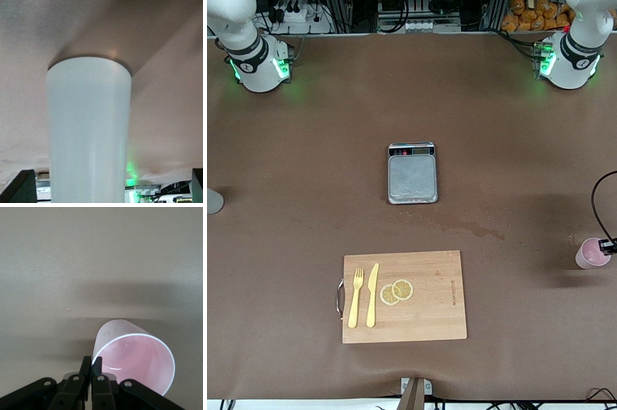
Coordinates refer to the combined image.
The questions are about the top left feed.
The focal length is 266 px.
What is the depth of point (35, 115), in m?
0.30
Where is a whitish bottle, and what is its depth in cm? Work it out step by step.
Position in the image: (90, 157)
Edge pixels: (49, 146), (126, 146)
Size in pixels = 126 - 49 = 77 px
Actual size ≈ 5.8 cm
Distance = focal length * actual size / size in pixels = 266 * 5.8 / 77 = 20.0 cm
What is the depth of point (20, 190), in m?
0.13
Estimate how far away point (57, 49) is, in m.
0.19
